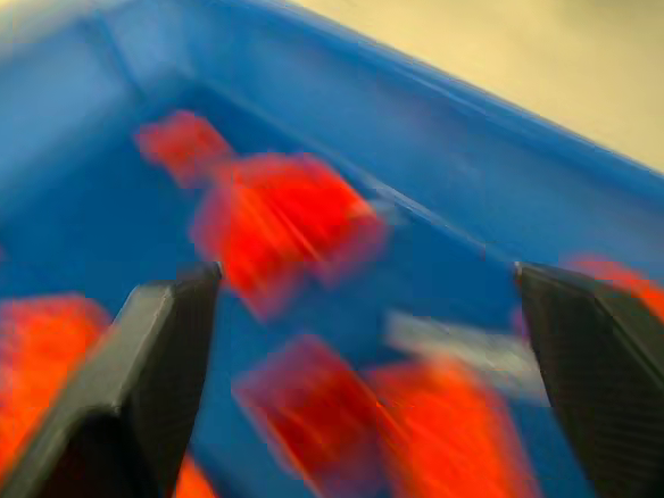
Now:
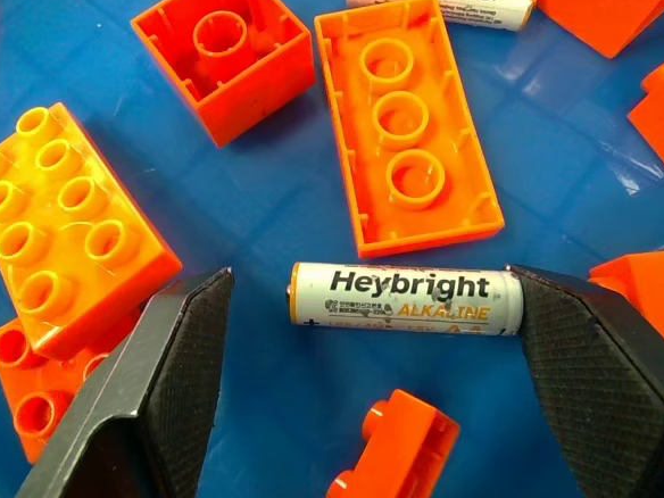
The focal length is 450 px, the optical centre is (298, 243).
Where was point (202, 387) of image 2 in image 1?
on the gripper
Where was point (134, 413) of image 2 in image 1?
on the gripper
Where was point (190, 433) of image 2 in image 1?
on the gripper
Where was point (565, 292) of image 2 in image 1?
on the gripper
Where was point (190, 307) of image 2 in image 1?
on the gripper
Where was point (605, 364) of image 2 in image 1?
on the gripper
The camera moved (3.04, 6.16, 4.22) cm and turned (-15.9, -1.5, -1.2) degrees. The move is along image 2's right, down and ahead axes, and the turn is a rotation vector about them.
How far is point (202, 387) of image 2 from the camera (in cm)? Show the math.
In image 1: it moves with the camera, so can't triangulate
Depth ≈ 7.6 cm
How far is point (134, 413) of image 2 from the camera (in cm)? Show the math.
In image 1: it moves with the camera, so can't triangulate
Depth ≈ 5.5 cm
